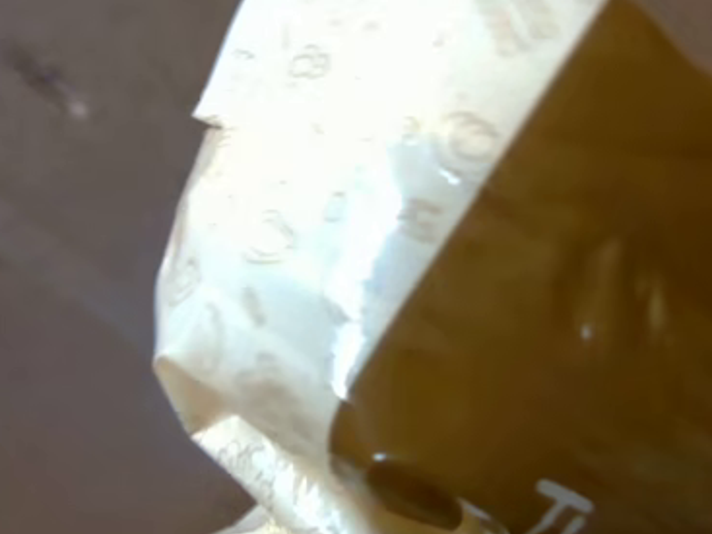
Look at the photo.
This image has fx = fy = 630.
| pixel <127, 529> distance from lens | 224 millimetres. |
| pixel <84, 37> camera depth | 165 millimetres. |
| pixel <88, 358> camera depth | 198 millimetres. |
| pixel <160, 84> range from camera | 171 millimetres. |
